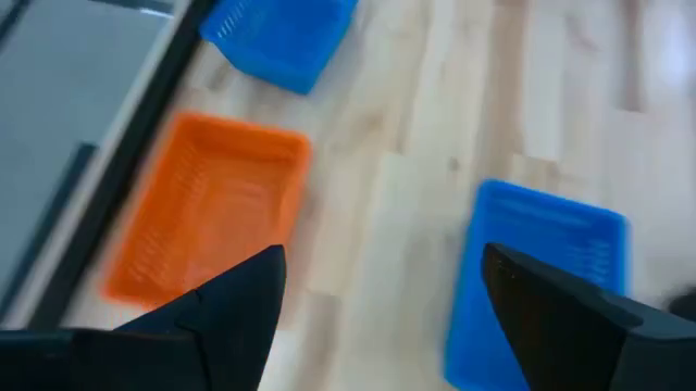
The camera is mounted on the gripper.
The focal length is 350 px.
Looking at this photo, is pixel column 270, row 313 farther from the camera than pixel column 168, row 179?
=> No.
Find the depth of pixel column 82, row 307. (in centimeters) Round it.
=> 30 cm.
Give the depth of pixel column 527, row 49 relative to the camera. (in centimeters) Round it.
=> 39 cm.
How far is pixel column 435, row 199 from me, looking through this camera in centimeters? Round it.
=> 33 cm.
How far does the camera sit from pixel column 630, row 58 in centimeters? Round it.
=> 39 cm.
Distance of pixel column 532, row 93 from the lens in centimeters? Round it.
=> 37 cm.
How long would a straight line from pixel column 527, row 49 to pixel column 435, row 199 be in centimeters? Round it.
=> 21 cm.
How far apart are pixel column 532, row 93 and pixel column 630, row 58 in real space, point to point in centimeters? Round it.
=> 13 cm.
